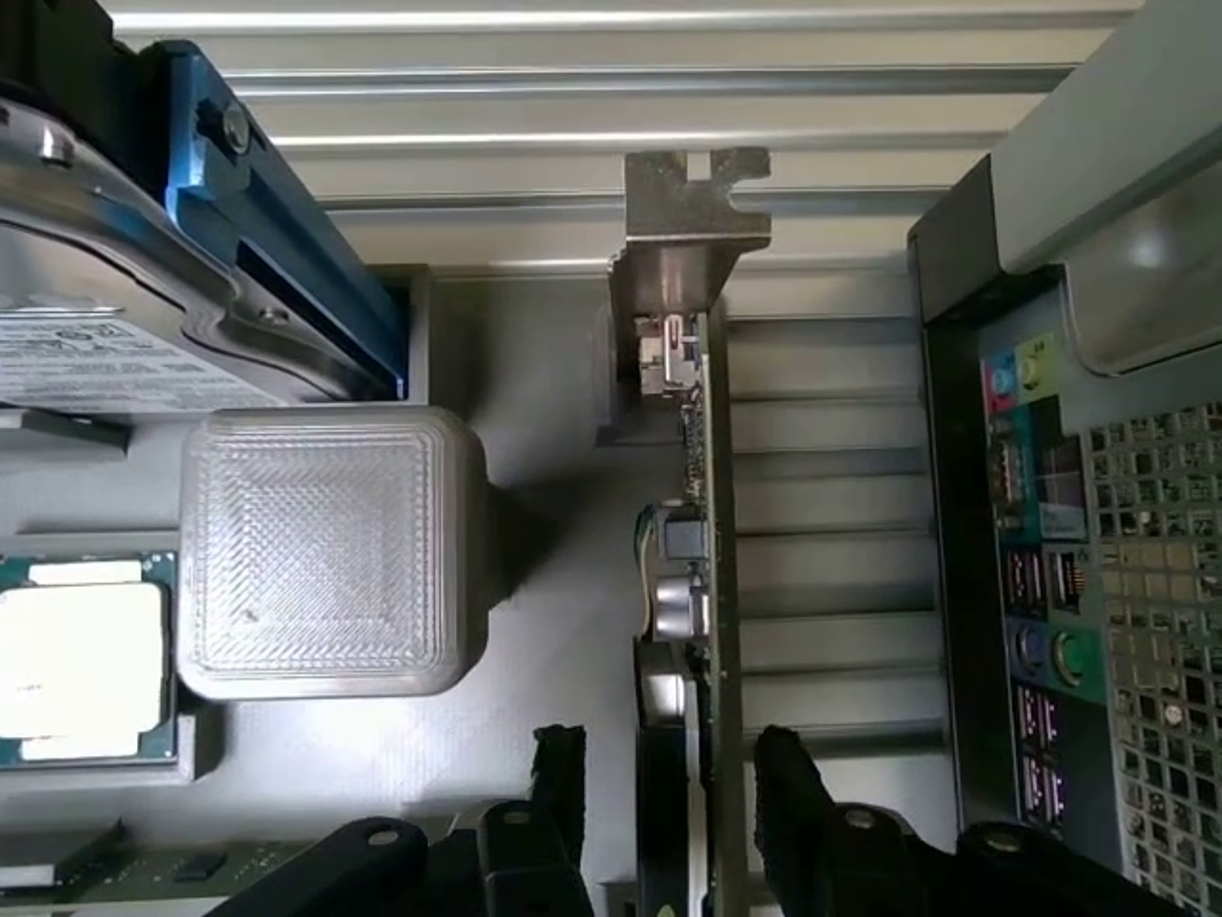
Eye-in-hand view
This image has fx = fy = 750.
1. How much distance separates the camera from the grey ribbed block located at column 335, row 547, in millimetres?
71 mm.
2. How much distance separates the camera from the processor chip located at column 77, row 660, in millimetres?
190 mm.
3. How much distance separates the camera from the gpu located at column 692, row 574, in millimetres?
141 mm.
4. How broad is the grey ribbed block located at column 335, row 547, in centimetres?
The grey ribbed block located at column 335, row 547: about 3 cm.
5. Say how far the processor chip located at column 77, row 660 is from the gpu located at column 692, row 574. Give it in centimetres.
~16 cm
